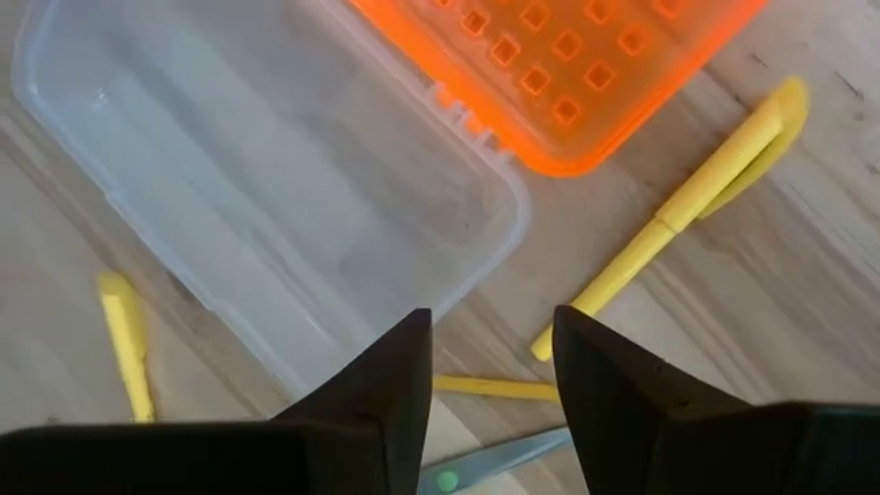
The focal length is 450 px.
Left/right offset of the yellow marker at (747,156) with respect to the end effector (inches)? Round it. 4in right.
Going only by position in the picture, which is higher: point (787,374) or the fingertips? The fingertips.
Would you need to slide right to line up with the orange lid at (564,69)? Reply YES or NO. YES.
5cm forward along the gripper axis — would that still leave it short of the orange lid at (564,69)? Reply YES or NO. YES.
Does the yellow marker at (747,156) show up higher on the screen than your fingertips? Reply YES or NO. YES.
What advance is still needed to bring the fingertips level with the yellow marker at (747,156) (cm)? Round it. 6cm.
